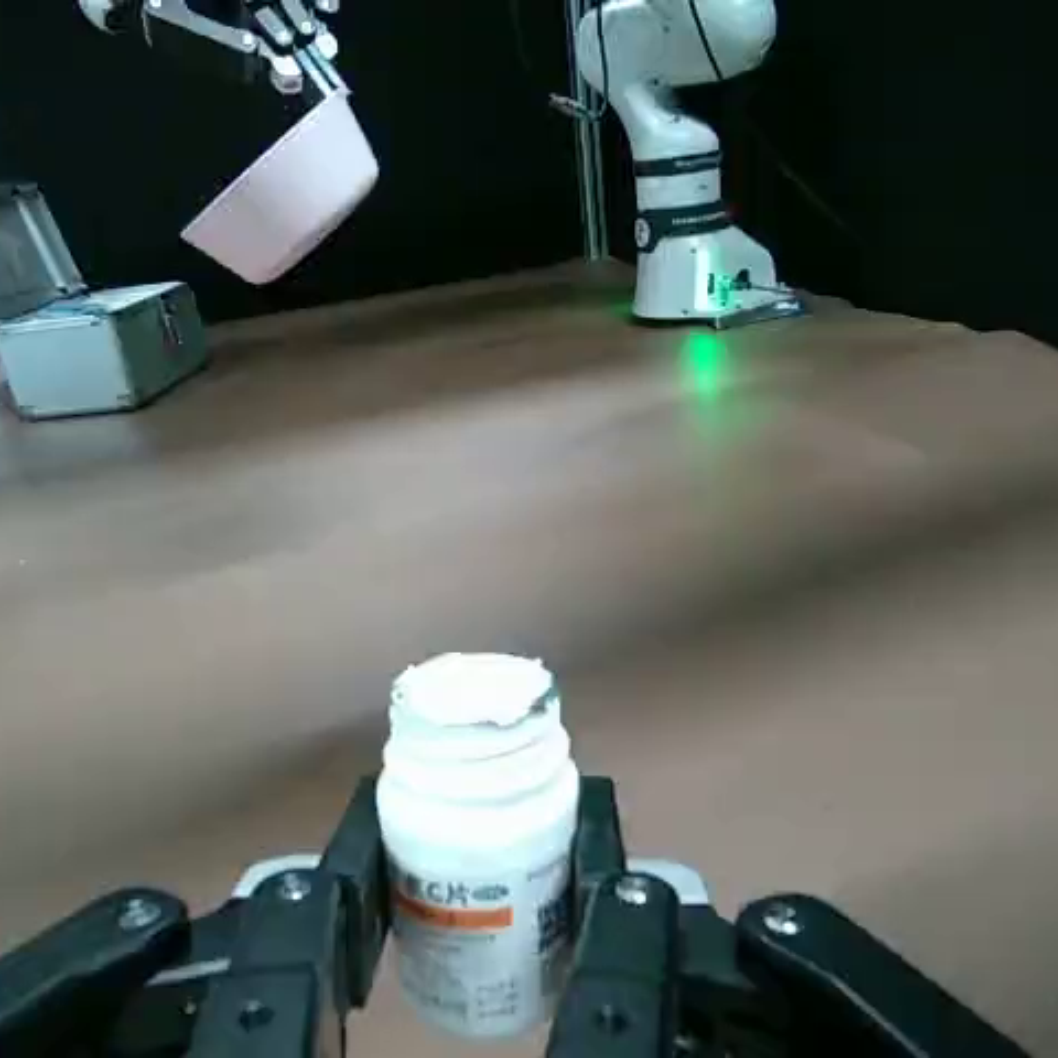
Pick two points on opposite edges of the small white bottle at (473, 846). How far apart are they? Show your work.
Real size ~ 2.7 cm
Edge pixels: (386, 846), (569, 846)
Size in the image = 569 - 386 = 183 px
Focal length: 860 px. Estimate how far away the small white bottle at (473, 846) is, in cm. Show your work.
Depth = focal length * real size / size in the image = 860 * 2.7 / 183 = 12.7 cm
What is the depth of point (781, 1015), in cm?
9.5
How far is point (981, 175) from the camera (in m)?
0.900
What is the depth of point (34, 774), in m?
0.422
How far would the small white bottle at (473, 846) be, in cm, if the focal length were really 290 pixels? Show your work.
Depth = focal length * real size / size in the image = 290 * 2.7 / 183 = 4.3 cm
